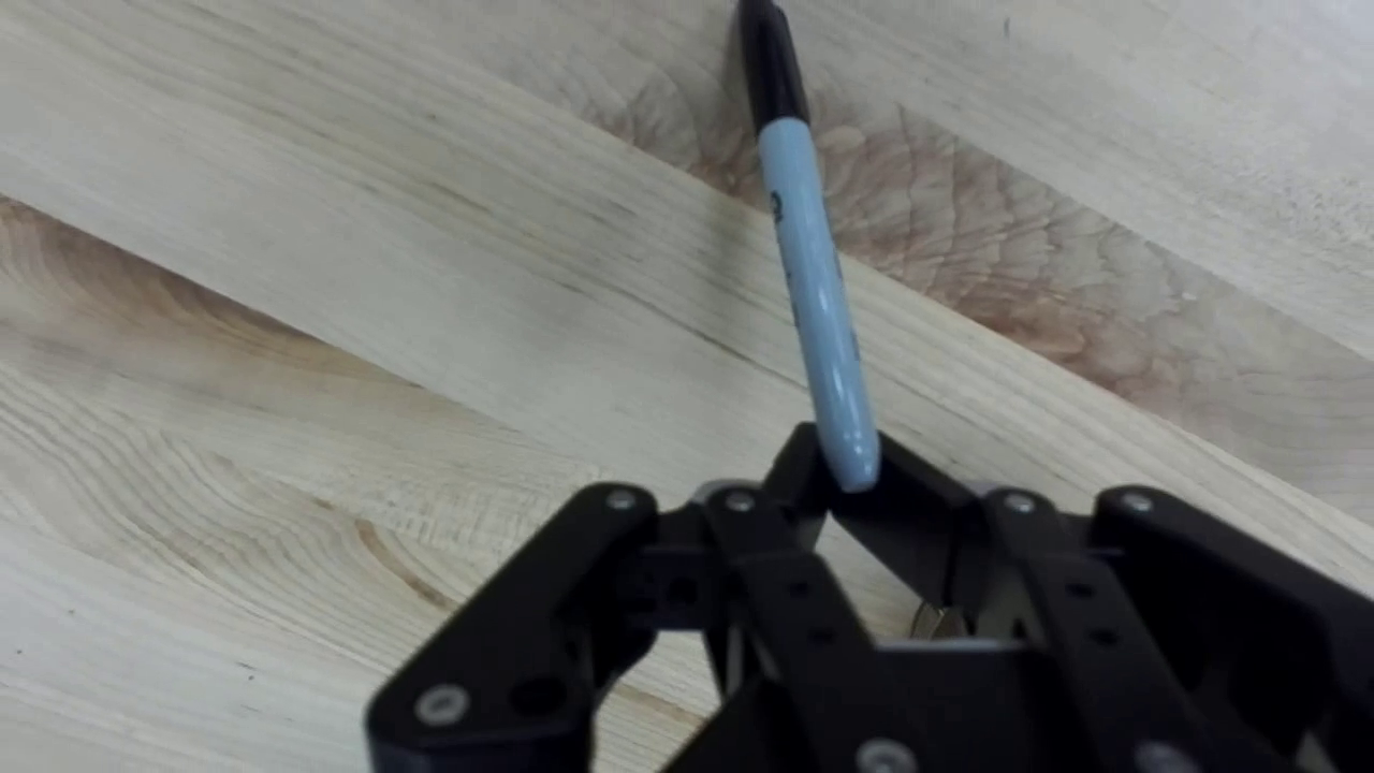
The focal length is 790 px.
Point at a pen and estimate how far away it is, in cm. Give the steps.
Position in the image: (813, 259)
Edge pixels: (779, 250), (832, 239)
Size in pixels = √((832 − 779)² + (250 − 239)²) = 54 px
True size ≈ 1.1 cm
Depth = focal length × true size / size in pixels = 790 × 1.1 / 54 = 16.1 cm
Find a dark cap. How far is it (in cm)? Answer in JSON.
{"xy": [774, 70], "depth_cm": 18.2}
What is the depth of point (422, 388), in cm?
22.0
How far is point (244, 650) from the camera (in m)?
0.23
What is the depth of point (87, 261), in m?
0.21
